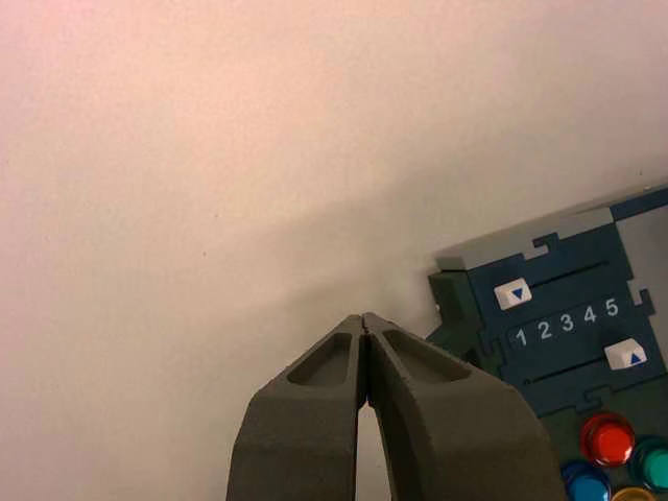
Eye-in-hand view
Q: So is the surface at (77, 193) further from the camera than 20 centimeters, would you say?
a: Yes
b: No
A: a
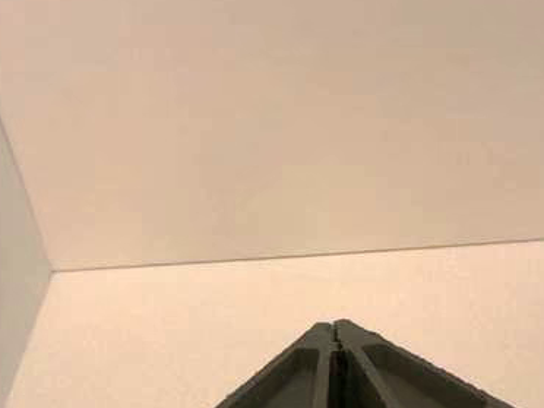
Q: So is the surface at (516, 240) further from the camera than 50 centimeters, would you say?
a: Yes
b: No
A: a
